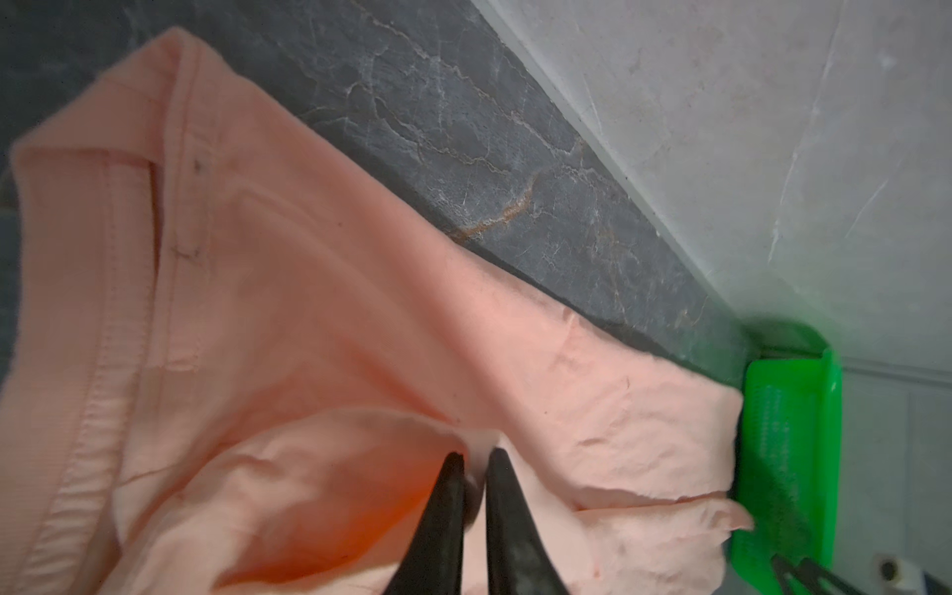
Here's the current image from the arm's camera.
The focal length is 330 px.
Only counting the approach direction, the peach cloth at (x=266, y=348) is forward of the fingertip plane by 3.3 cm.
The side offset from the fingertips to the peach cloth at (x=266, y=348) works out to 7.2 cm to the left.
